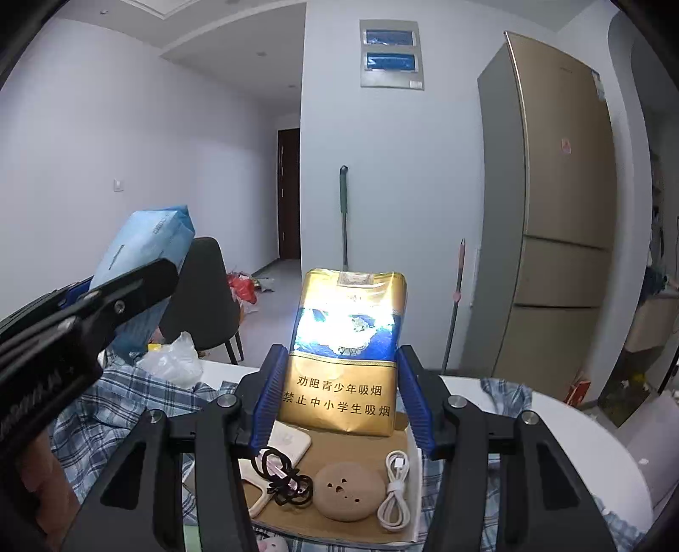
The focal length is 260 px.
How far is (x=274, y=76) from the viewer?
2.13 m

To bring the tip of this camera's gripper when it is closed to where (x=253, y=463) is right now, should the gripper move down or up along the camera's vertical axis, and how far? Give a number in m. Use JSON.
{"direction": "down", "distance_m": 0.167}

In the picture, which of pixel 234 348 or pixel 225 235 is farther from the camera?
pixel 225 235

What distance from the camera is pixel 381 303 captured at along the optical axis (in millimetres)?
130

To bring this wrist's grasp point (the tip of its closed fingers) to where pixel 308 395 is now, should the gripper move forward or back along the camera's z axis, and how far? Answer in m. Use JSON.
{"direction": "back", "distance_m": 0.024}

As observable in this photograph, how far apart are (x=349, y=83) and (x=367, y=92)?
11.0cm

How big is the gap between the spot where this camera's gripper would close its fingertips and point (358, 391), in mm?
28

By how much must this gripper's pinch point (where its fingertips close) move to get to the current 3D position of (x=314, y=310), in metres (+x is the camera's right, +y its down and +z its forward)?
(-0.013, -0.023, 0.002)

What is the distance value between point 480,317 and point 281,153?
3.79 metres

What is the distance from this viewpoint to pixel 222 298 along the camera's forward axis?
108.3cm

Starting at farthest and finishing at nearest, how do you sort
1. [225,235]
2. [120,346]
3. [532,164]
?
[225,235]
[532,164]
[120,346]

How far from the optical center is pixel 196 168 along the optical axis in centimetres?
203.8

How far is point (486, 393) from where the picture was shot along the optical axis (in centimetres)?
37.9

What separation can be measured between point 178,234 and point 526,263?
96.7 cm

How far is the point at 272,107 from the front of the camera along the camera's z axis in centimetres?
320.6

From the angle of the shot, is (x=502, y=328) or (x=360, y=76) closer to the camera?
(x=502, y=328)

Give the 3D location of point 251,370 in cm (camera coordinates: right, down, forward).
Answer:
(-16.5, 16.4, 45.5)

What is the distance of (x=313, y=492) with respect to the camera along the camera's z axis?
21.3 centimetres

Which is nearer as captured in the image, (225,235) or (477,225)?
(477,225)

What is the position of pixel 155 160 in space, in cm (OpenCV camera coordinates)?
(-142.8, -96.5, 150.4)

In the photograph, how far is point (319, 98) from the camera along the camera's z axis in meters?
1.11

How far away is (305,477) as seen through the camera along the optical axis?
230mm

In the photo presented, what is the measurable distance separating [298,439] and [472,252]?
4.083 feet

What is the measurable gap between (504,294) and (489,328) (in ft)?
0.67

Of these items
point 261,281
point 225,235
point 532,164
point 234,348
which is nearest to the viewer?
point 532,164

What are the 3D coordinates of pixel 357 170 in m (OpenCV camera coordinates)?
(0.098, -0.559, 1.210)

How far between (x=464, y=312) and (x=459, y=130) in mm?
976
